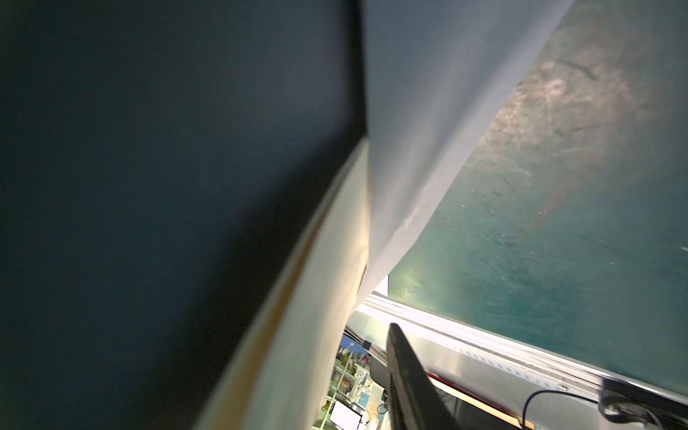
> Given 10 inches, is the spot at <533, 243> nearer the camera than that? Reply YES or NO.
YES
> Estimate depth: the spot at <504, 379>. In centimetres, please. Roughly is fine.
41 centimetres
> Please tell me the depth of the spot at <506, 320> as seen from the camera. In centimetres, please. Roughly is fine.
26 centimetres
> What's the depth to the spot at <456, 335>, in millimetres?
372 millimetres
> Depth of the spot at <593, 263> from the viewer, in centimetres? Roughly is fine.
15 centimetres
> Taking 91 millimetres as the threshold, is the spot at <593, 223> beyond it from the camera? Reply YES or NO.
YES
